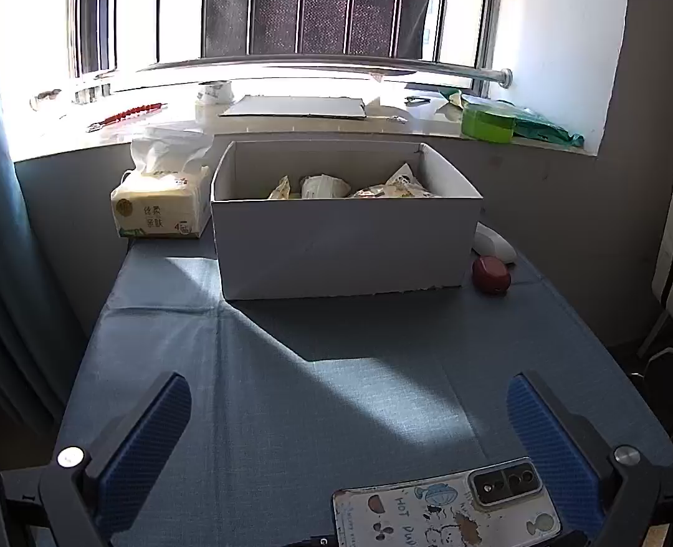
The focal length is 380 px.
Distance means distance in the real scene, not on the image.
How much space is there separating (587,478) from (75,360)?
833mm

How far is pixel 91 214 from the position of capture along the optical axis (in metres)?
0.568

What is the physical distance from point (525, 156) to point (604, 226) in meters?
0.340

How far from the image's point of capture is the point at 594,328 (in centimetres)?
98.9

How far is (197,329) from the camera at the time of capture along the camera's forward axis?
37.0cm

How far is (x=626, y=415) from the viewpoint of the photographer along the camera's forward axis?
286mm

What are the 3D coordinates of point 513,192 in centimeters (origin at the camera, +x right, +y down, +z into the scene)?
(34.5, -15.7, 68.2)

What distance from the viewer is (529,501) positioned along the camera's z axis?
220 mm

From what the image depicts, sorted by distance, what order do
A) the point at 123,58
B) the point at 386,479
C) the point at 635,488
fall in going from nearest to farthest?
the point at 635,488 → the point at 386,479 → the point at 123,58

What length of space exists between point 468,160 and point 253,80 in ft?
1.980

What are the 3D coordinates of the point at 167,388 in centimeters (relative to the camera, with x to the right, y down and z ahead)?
(-4.8, 3.3, 9.8)

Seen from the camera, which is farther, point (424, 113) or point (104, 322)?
point (424, 113)

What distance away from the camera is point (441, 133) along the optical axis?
2.046ft

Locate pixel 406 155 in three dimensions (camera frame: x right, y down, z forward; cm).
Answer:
(10.4, -17.6, 54.9)

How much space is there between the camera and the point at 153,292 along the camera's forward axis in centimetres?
41.3

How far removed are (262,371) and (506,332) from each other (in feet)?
0.851

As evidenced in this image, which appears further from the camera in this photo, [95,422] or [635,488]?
[95,422]

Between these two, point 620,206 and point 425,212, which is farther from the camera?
point 620,206

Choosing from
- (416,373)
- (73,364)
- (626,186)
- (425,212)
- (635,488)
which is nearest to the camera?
(635,488)

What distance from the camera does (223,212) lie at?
0.349 metres

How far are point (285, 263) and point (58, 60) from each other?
882 mm

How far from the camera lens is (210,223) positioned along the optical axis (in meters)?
0.549

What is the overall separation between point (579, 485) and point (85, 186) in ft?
2.310
